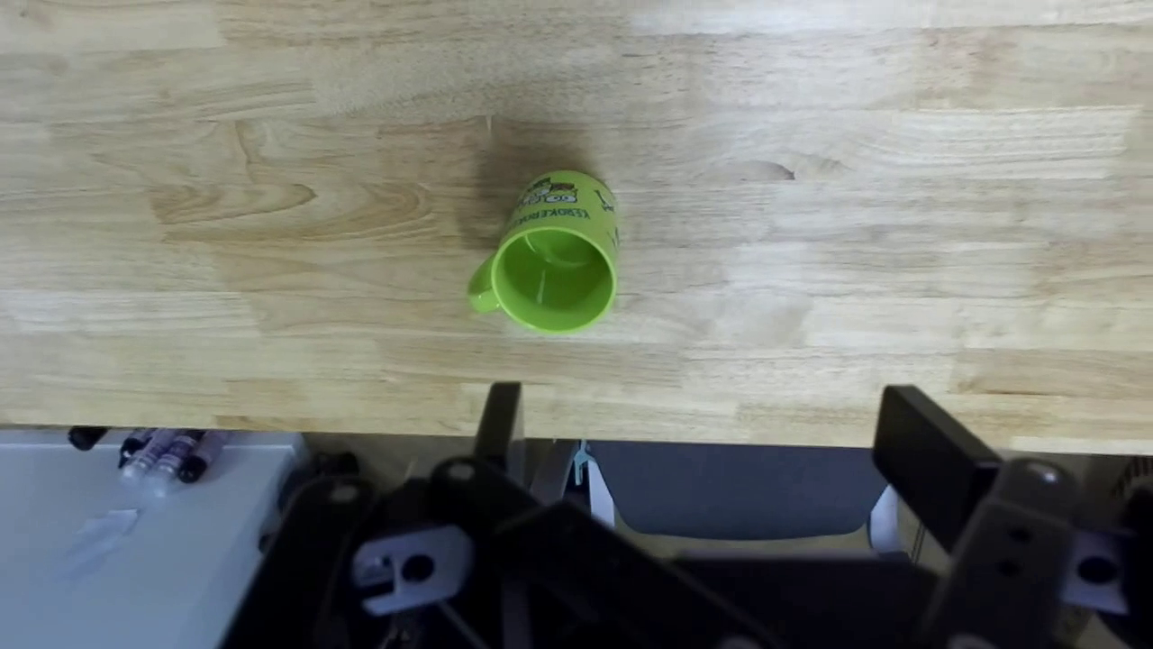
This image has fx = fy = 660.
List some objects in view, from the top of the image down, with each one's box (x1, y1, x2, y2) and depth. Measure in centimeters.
green mug: [468, 170, 619, 334], 52.8 cm
small marker bottle: [122, 428, 179, 485], 156.7 cm
small marker bottle: [177, 430, 233, 483], 165.9 cm
small marker bottle: [145, 430, 205, 497], 158.5 cm
white cabinet: [0, 431, 303, 649], 135.1 cm
dark gray chair: [531, 441, 905, 558], 107.0 cm

